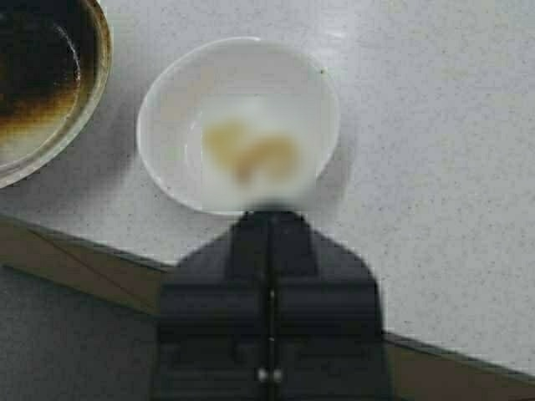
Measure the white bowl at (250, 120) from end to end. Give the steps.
Physical span ~ 14.2 cm
Opposite edges: (139, 151), (337, 97)
Span in the image = sqrt((337 - 139)**2 + (151 - 97)**2) = 205 px
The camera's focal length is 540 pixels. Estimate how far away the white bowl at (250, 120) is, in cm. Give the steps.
Depth = focal length * physical span / span in the image = 540 * 14.2 / 205 = 37.4 cm
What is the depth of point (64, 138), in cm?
37.6
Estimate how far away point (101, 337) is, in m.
1.236
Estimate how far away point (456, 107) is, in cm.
40.2
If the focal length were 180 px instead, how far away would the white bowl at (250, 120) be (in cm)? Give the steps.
Depth = focal length * physical span / span in the image = 180 * 14.2 / 205 = 12.5 cm
